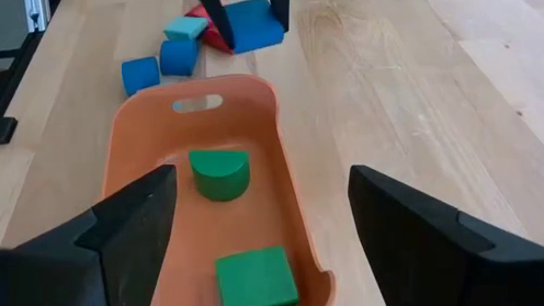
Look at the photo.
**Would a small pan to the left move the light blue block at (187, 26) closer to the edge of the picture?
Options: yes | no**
no

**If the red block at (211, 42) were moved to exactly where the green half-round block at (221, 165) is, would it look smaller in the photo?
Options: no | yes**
no

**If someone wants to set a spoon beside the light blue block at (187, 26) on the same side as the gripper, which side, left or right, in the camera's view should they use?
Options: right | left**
right

